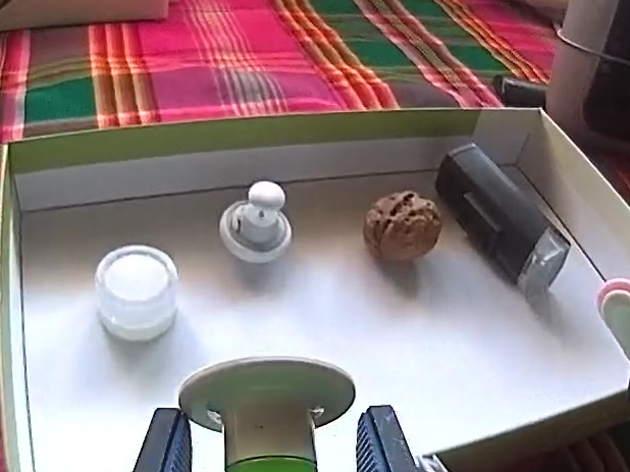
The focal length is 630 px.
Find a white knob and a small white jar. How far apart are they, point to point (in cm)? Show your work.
White knob: at (258, 225), depth ≈ 21.7 cm
Small white jar: at (137, 294), depth ≈ 19.3 cm
Offset in the image plane ≈ 4.4 cm
Depth offset = 21.7 - 19.3 = 2.4 cm
Distance = √(offset in the image plane² + depth offset²) = √(4.4² + 2.4²) = 5.0 cm
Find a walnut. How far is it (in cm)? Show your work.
Location: (405, 225)
Opposite edges: (363, 227), (441, 227)
Apparent span = 441 - 363 = 78 px
Actual span ≈ 2.9 cm
Distance from the camera = focal length × actual span / apparent span = 630 × 2.9 / 78 = 23.4 cm
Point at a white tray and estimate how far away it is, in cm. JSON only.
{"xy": [566, 172], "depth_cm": 26.4}
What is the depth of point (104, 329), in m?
0.20
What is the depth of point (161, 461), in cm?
9.9
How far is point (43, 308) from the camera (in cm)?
20.4
